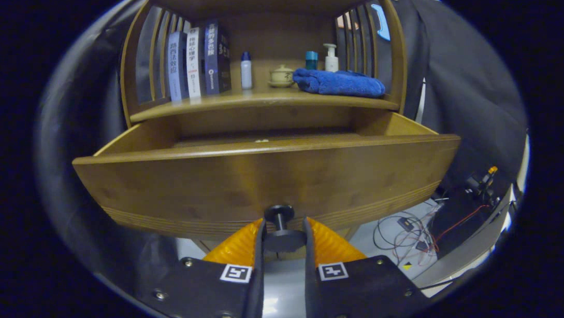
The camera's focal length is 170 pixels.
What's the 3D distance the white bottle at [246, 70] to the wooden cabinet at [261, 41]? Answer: 17.7 cm.
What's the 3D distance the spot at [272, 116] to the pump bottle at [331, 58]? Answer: 30.5 cm.
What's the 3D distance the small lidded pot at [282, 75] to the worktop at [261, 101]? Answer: 25.4 cm.
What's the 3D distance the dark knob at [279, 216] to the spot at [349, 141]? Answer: 9.0 cm.
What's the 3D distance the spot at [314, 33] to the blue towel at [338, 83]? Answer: 39.7 cm.
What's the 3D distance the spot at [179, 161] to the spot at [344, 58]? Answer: 58.4 cm.
